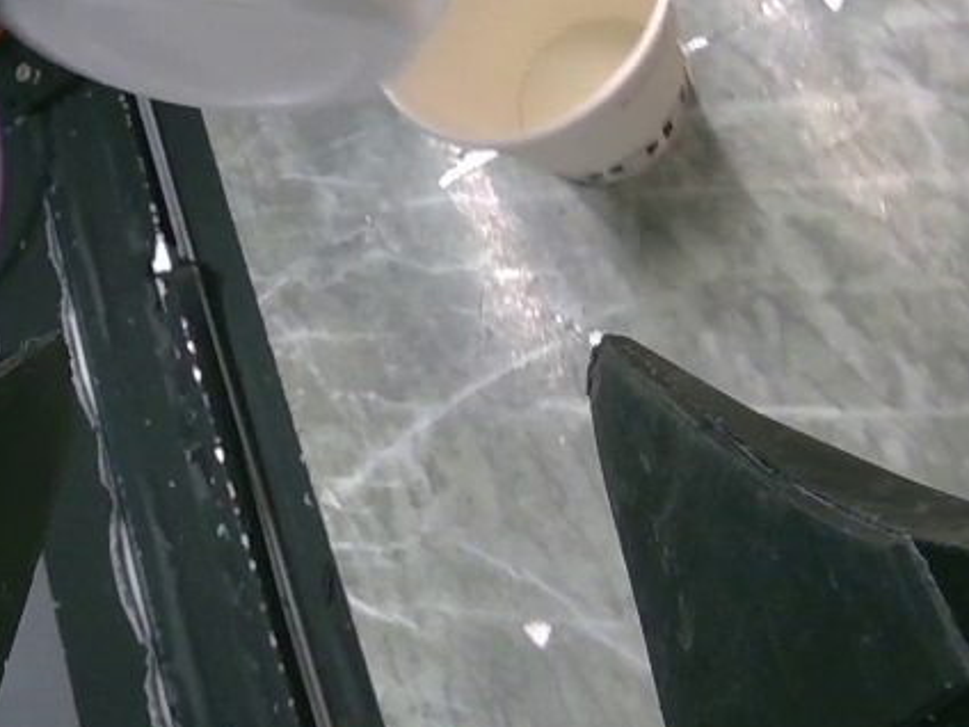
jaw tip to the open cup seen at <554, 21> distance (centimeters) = 22.7
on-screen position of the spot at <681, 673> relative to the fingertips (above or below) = below
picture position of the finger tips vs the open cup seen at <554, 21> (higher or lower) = lower
